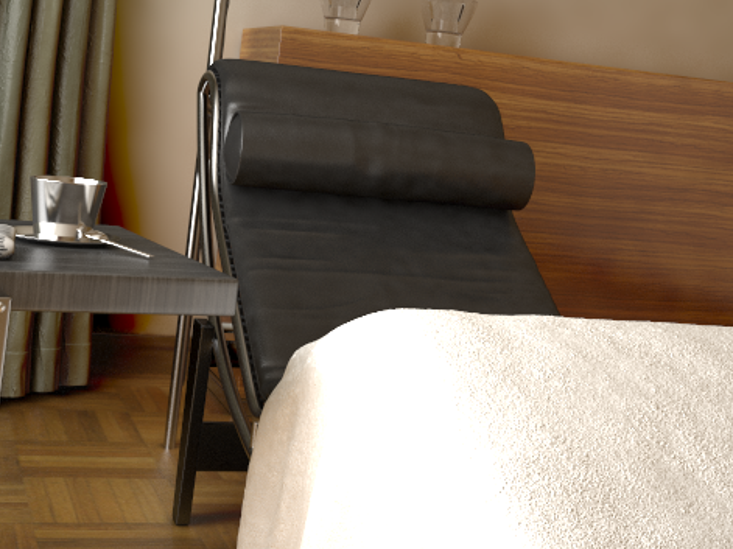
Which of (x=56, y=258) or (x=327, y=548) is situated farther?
(x=56, y=258)

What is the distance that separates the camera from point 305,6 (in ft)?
11.7

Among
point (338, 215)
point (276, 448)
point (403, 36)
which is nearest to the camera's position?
point (276, 448)

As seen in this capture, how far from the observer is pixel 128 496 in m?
2.55

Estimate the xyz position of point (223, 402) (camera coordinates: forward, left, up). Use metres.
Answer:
(3.32, 0.33, -0.29)

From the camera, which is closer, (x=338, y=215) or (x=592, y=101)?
(x=338, y=215)

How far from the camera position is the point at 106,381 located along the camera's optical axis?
345cm

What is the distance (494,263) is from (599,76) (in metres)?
1.08

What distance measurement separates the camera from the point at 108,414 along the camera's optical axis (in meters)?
3.13

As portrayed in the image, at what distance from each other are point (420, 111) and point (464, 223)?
0.80ft

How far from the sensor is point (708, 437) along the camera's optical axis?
4.60ft

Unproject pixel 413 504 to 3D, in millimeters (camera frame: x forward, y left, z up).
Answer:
(1355, -45, -215)

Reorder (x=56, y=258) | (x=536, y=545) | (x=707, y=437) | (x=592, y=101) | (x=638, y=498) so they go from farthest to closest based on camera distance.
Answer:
(x=592, y=101) → (x=56, y=258) → (x=707, y=437) → (x=638, y=498) → (x=536, y=545)

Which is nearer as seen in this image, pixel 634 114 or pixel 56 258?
pixel 56 258

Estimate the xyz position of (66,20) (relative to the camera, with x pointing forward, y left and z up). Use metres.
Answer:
(3.10, 0.68, 0.57)

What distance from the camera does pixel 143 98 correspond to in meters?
3.48

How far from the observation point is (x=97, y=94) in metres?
3.21

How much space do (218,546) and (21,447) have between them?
64cm

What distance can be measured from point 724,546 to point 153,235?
2470mm

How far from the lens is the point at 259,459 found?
1.83 metres

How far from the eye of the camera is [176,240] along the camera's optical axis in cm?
356

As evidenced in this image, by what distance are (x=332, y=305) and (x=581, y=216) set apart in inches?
51.6

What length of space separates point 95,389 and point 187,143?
0.65 meters
